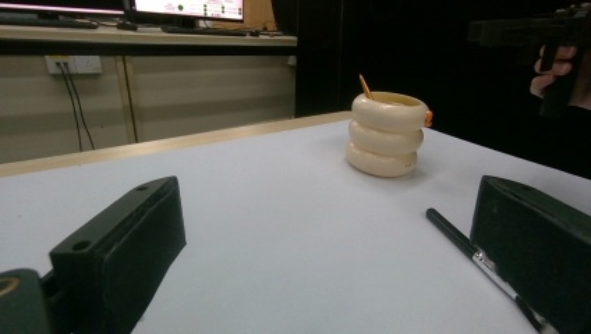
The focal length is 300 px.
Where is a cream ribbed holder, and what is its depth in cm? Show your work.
Location: (386, 124)
Opposite edges: (349, 127), (422, 141)
Size in the image = √((422 − 349)² + (141 − 127)²) = 74 px
Real size ≈ 9.6 cm
Distance = focal length × real size ÷ size in the image = 300 × 9.6 ÷ 74 = 38.9 cm
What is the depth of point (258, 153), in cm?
45.1
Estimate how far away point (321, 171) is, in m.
0.414
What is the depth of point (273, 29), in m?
2.230
